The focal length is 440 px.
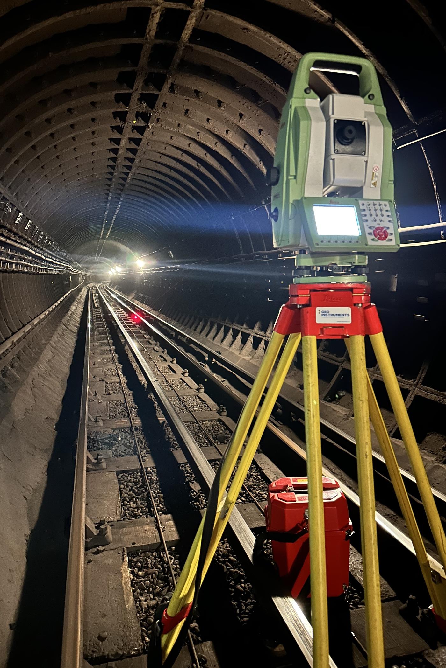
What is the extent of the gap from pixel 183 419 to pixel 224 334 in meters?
6.32

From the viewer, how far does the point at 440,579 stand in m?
2.38

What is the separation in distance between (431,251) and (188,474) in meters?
4.00

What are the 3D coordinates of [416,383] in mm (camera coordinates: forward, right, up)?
(5711, 2496, -638)

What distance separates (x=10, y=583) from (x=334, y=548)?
2.43 m

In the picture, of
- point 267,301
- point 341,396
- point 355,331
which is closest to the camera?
point 355,331

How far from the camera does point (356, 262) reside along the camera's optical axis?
6.99 ft

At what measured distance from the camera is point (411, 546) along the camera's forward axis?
134 inches

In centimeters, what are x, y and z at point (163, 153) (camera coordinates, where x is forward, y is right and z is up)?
(1169, -156, 477)

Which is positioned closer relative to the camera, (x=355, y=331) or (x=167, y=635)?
(x=355, y=331)

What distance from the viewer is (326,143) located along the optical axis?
85.1 inches

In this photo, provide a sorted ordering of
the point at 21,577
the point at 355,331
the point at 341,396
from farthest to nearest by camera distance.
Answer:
the point at 341,396
the point at 21,577
the point at 355,331

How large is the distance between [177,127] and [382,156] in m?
8.81

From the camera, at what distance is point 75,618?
2842mm

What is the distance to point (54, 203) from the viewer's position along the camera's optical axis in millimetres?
15141

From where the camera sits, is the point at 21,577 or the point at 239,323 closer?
the point at 21,577

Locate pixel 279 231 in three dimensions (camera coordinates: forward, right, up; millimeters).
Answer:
(2250, 288, 523)

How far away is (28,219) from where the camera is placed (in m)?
12.4

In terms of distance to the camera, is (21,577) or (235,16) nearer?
(21,577)

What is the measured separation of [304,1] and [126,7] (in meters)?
2.16

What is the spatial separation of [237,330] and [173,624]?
1037 cm

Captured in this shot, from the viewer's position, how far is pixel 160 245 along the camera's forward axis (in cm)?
2439

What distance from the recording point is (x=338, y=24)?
17.2 ft
